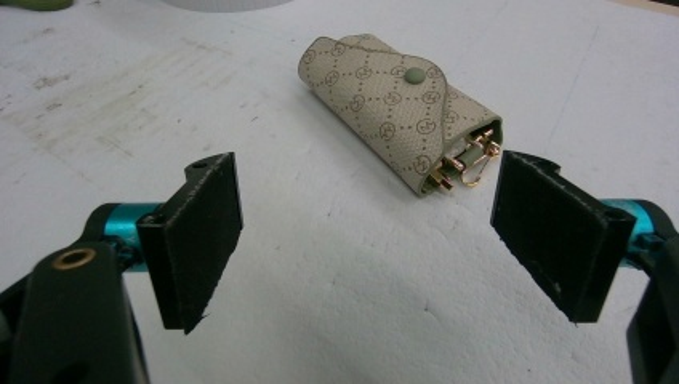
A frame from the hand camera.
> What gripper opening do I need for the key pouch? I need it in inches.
2
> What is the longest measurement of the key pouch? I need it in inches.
5
